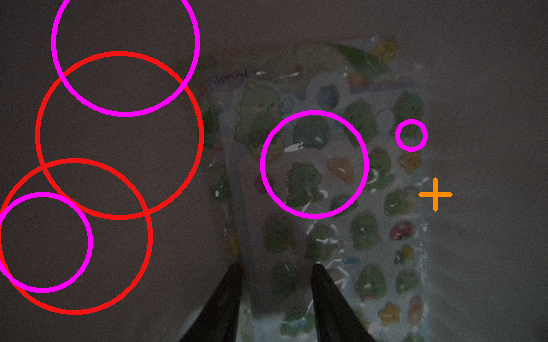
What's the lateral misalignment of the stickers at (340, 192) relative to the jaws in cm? From here, 3.4 cm to the right.
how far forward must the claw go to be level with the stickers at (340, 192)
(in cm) 2.1 cm from the fingertips.
